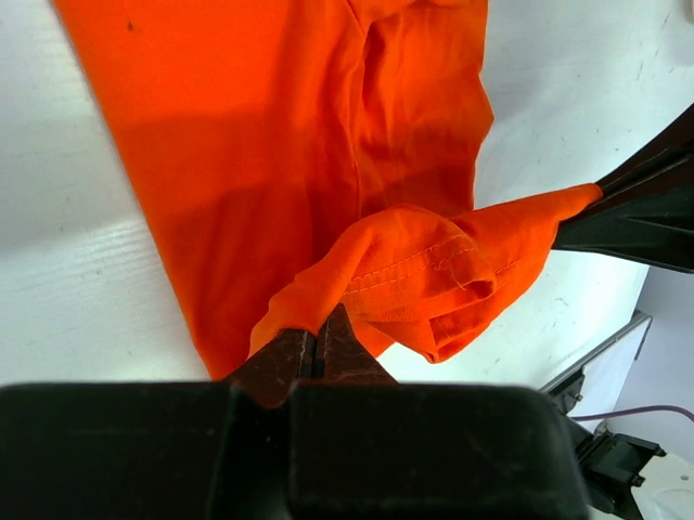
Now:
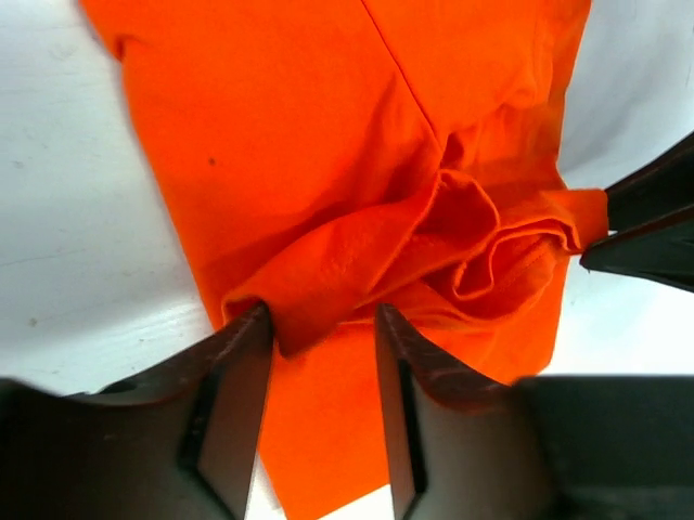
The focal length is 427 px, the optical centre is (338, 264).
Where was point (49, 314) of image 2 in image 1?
out of view
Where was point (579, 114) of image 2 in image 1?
[505, 21]
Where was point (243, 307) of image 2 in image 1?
on the gripper
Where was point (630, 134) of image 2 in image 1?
[555, 49]
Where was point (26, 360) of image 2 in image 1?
out of view
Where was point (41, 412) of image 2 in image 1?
on the gripper
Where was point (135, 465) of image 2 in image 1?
on the gripper
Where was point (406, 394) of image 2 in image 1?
on the gripper
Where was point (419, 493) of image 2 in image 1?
on the gripper
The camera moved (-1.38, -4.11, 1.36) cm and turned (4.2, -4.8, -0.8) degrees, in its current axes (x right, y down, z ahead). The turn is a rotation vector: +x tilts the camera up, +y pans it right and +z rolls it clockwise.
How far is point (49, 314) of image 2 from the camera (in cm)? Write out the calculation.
In image 1: out of view, so can't triangulate
Estimated depth ≈ 14.4 cm
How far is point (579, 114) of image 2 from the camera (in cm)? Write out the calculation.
In image 1: (505, 21)
Lens distortion: small
Without the rotation = (505, 21) rotated by (-4.2, 4.8, 0.8) degrees = (544, 55)
Shift in y = 55 − 114 = -59 px
Pixels from centre = 55 − 264 = -209 px
Depth = (focal length × move down − pixels from centre × move ahead) / shift = (427 × (-4.11) − (-209) × 1.36) / (-59) = (-1754.97 − (-284.24)) / (-59) = -1470.73 / (-59) = 24.9 cm
